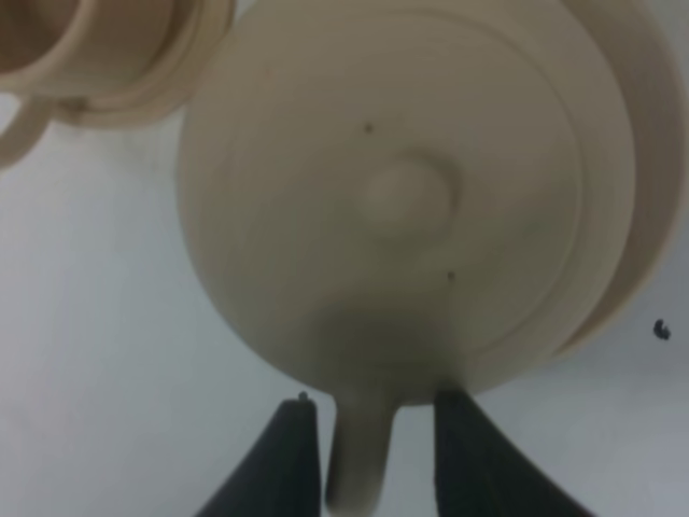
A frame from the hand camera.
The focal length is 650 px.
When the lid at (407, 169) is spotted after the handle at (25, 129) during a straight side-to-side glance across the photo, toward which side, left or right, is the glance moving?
right
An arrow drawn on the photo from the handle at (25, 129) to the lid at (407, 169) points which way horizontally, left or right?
right
